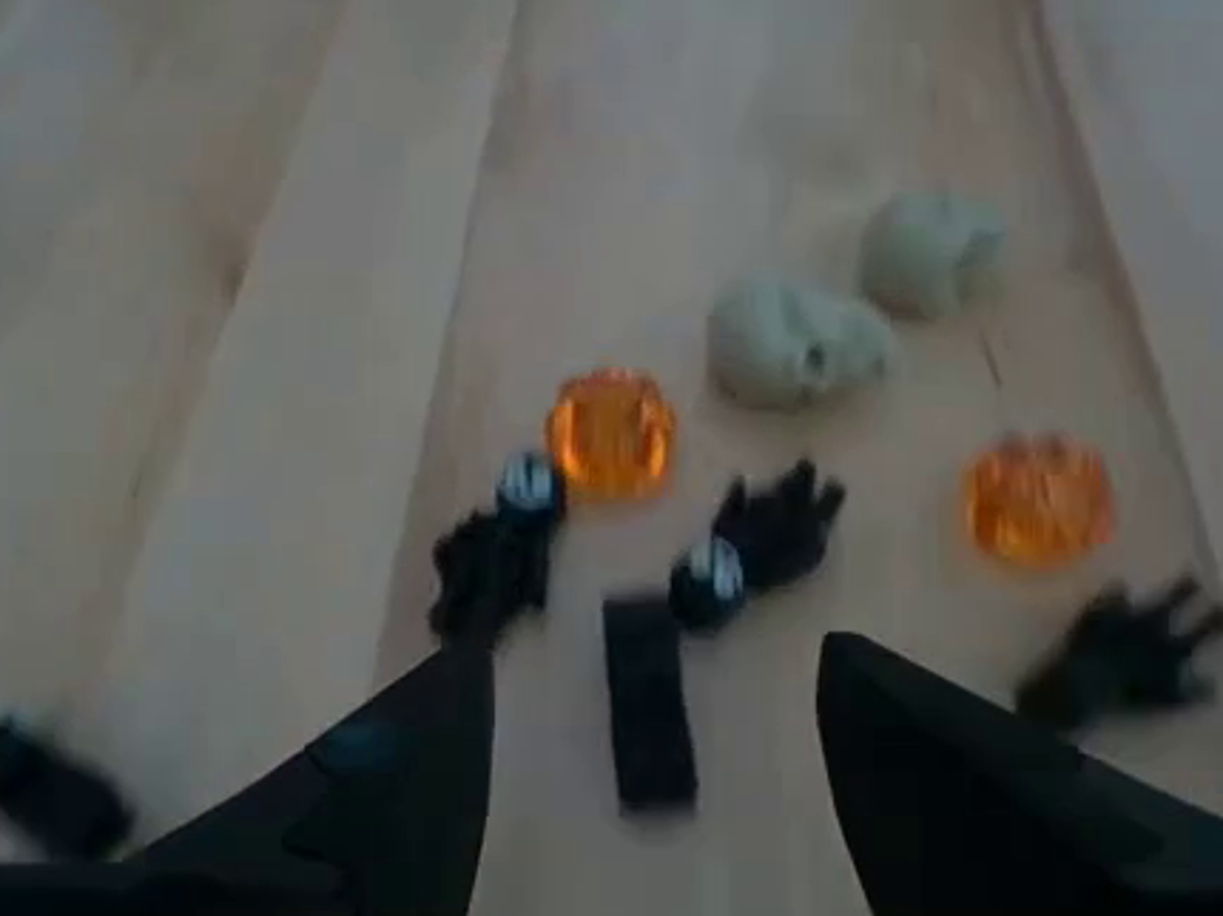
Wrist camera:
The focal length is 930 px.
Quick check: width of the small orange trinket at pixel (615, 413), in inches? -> Maybe 0.9 in.
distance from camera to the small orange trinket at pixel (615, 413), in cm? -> The small orange trinket at pixel (615, 413) sits about 16.5 cm away.
